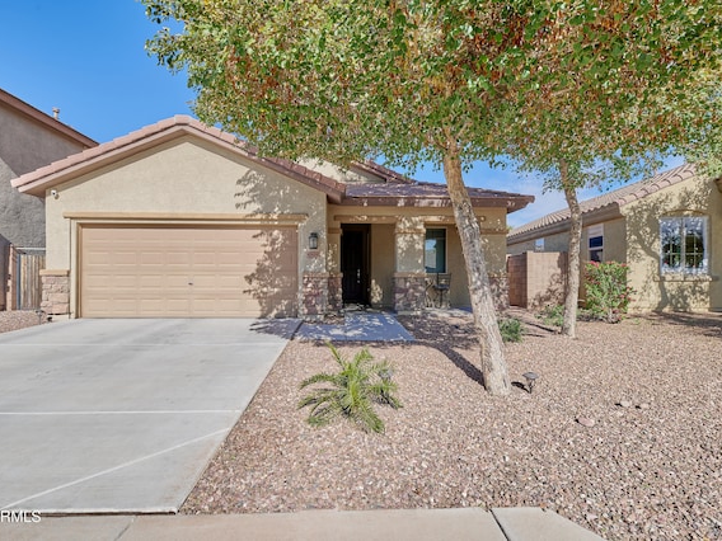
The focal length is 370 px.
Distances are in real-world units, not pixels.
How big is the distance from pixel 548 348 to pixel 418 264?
16.3 ft

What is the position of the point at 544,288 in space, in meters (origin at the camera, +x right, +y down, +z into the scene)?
(6.27, 0.63, 12.62)

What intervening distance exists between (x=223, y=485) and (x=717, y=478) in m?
3.67

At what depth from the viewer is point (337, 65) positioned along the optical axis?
14.4 ft

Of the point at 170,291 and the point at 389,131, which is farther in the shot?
the point at 170,291

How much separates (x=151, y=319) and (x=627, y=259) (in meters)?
14.2

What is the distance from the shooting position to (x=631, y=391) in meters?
4.56

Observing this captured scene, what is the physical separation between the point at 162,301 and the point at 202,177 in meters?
3.46

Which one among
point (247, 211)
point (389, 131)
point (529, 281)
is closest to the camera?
point (389, 131)

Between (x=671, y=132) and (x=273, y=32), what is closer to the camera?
(x=273, y=32)

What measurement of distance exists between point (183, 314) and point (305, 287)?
331cm

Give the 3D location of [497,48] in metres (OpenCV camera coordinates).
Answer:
(1.53, -2.49, 4.13)

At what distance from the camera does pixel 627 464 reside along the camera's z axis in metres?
2.97

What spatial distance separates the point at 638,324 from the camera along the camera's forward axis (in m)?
9.51

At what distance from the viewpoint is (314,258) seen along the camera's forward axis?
9.71 meters

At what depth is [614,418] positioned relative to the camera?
12.5ft

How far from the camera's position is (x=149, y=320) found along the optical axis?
369 inches

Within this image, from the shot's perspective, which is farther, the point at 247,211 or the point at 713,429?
the point at 247,211

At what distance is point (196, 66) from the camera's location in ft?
15.9

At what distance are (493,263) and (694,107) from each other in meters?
6.50

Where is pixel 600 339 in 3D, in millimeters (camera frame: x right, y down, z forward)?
(4907, 1419, 7586)

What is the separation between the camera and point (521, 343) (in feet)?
23.2

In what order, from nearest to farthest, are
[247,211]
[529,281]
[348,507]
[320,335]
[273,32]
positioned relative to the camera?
[348,507] → [273,32] → [320,335] → [247,211] → [529,281]
